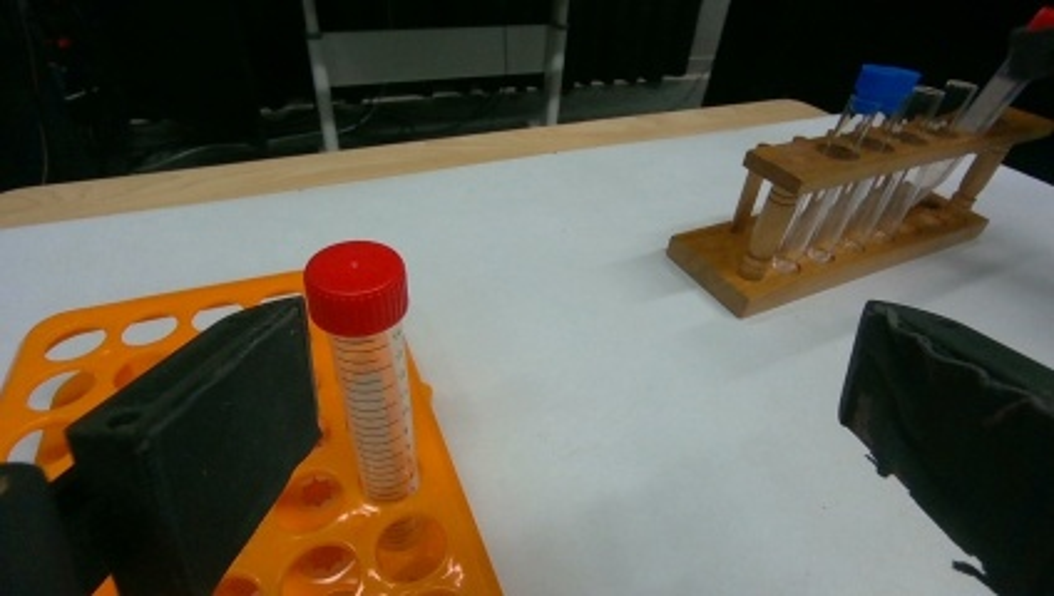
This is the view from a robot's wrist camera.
1. Would turning the camera right reduce the error in centring the orange tray at <316, 552>?
no
2. Suppose a sheet of paper hides the photo's right half. Would most of the orange tray at <316, 552> be hidden?
no
